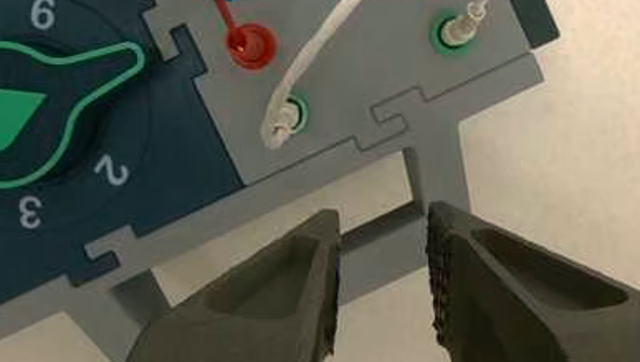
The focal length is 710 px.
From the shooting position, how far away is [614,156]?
1.023 feet

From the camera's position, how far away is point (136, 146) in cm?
22.4

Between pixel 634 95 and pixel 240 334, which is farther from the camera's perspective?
pixel 634 95

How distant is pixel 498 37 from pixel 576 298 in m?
0.142

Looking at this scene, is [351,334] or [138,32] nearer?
[138,32]

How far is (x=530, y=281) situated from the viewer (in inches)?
3.94

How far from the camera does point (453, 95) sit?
0.730 ft

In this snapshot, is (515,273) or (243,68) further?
(243,68)

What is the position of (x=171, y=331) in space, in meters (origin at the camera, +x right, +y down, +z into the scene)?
(-0.017, 0.017, 0.085)

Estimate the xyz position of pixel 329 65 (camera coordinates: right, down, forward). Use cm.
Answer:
(0.3, -3.7, 22.0)

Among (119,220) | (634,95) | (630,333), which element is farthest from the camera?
(634,95)

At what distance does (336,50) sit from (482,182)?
0.402ft

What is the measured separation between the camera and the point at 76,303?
23.2 cm

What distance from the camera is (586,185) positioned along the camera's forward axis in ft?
1.029

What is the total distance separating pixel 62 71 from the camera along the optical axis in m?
0.202

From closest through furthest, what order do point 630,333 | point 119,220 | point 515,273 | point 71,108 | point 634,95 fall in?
point 630,333, point 515,273, point 71,108, point 119,220, point 634,95

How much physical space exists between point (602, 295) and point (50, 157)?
16.3 cm

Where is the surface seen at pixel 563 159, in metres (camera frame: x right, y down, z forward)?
(0.109, -0.010, 0.312)

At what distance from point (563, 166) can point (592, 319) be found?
9.50 inches

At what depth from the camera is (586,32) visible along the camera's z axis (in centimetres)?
30.4

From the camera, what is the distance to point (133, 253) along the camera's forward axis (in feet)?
0.752

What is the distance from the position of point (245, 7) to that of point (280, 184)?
5.7 centimetres

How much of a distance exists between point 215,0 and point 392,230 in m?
0.093
